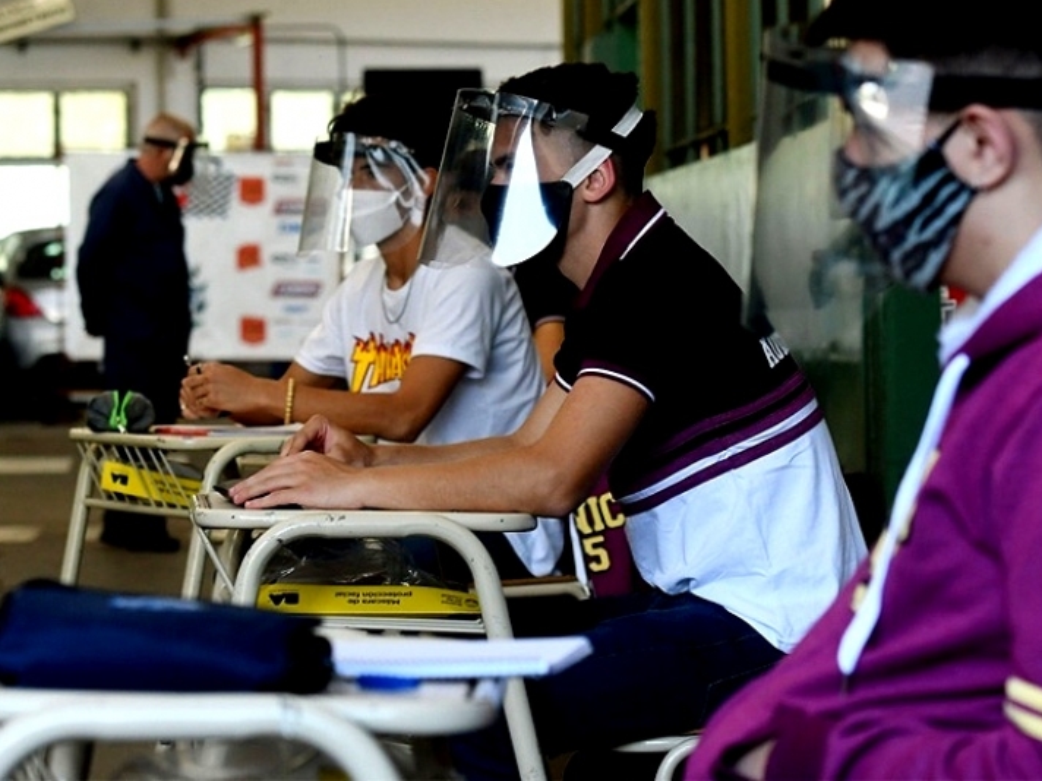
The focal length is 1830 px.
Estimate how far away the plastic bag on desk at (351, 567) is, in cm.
330.7
